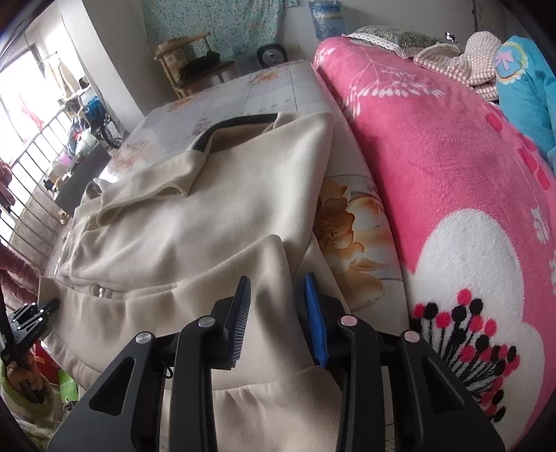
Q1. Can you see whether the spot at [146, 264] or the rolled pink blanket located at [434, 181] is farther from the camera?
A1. I think the spot at [146, 264].

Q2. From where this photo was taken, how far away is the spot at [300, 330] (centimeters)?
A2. Maybe 10.7 cm.

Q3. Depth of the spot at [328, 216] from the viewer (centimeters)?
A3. Close to 16.3 cm.

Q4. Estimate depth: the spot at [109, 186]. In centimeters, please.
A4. Around 26.3 cm.

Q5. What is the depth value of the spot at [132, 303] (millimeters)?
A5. The camera is 165 mm from the spot at [132, 303].

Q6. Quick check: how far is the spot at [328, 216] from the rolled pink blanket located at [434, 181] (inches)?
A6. 3.8 in

